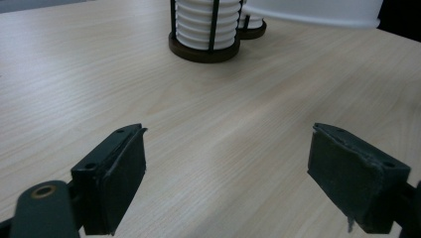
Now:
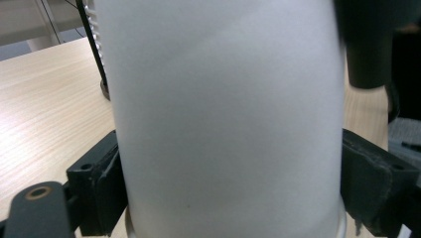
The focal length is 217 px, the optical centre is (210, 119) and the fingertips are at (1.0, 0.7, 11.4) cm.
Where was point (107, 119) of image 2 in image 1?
[171, 72]
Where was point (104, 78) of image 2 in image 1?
[174, 31]
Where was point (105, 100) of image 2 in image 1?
[171, 54]
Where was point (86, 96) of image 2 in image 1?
[152, 47]
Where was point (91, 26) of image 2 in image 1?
out of view
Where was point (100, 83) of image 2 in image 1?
[168, 36]
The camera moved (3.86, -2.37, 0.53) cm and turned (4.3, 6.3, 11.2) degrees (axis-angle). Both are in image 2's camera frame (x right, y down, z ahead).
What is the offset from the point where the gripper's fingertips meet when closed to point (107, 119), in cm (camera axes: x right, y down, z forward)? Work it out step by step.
In image 1: (171, 72)
Lens distortion: small
Without the rotation = (171, 72) rotated by (-4.3, -6.3, -11.2) degrees = (140, 99)
Shift in x = 140 - 107 = 33 px
Pixels from centre = 140 - 210 = -70 px
Depth = (focal length * move right - pixels from centre * move ahead) / shift = (217 * 3.86 - (-70) * 0.53) / 33 = (837.62 - (-37.1)) / 33 = 874.72 / 33 = 26.5 cm
Right of the camera = (x - centre x) * depth / focal length = (107 - 210) * 26.5 / 217 = -12.6 cm
Down from the camera = (y - centre y) * depth / focal length = (119 - 119) * 26.5 / 217 = 0.0 cm
From the fingertips = (right, down, depth) - fingertips = (-12.6, 0.0, 26.5) - (1.0, 0.7, 11.4) = (-13.6, -0.7, 15.1) cm
Is that point where the fingertips would close? no
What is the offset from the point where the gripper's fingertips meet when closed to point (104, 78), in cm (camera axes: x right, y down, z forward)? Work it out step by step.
In image 1: (174, 31)
Lens distortion: small
Without the rotation = (174, 31) rotated by (-4.3, -6.3, -11.2) degrees = (135, 58)
Shift in x = 135 - 104 = 31 px
Pixels from centre = 135 - 210 = -75 px
Depth = (focal length * move right - pixels from centre * move ahead) / shift = (217 * 3.86 - (-75) * 0.53) / 31 = (837.62 - (-39.75)) / 31 = 877.37 / 31 = 28.3 cm
Right of the camera ~ -14.0 cm
Down from the camera ~ -5.3 cm
From the fingertips = (right, down, depth) - fingertips = (-14.0, -5.3, 28.3) - (1.0, 0.7, 11.4) = (-15.0, -6.0, 16.9) cm
Is that point where the fingertips would close? no
